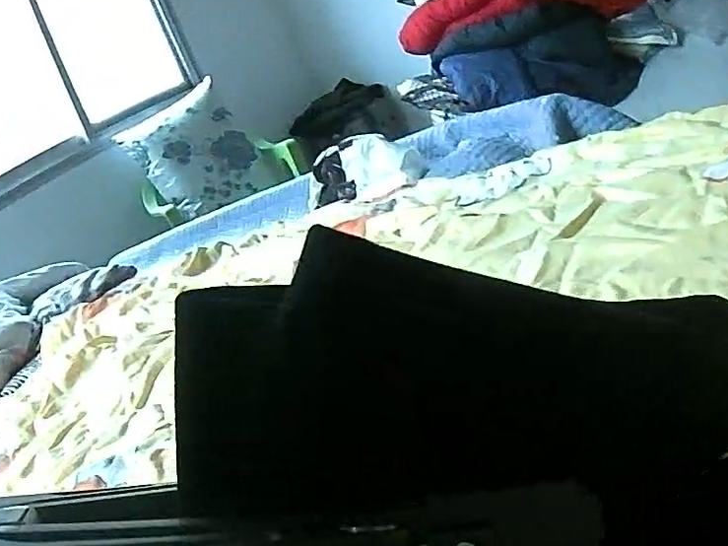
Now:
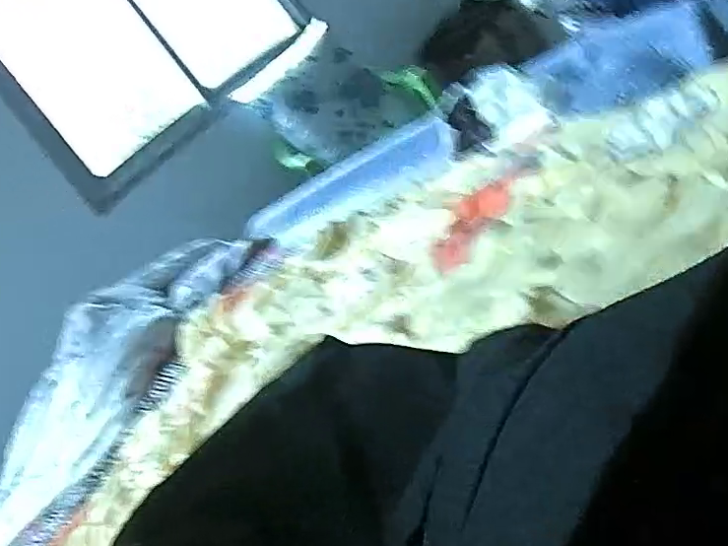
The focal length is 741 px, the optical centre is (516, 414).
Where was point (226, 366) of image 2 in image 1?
[86, 355]
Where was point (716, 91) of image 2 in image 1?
[551, 159]
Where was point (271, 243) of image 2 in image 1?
[132, 271]
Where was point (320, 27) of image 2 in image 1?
[206, 83]
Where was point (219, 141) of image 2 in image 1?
[91, 176]
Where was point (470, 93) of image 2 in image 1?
[339, 151]
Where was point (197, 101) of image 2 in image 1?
[78, 132]
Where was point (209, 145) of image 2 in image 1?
[81, 179]
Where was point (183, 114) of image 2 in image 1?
[62, 142]
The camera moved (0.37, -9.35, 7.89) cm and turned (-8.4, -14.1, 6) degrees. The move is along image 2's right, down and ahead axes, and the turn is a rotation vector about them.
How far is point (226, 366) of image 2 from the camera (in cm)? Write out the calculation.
Match in image 1: (86, 355)
Lens distortion: too large to triangulate
Depth by eye ~ 75.9 cm
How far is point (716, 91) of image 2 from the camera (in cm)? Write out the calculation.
Match in image 1: (551, 159)
Lens distortion: too large to triangulate
Depth by eye ~ 53.4 cm
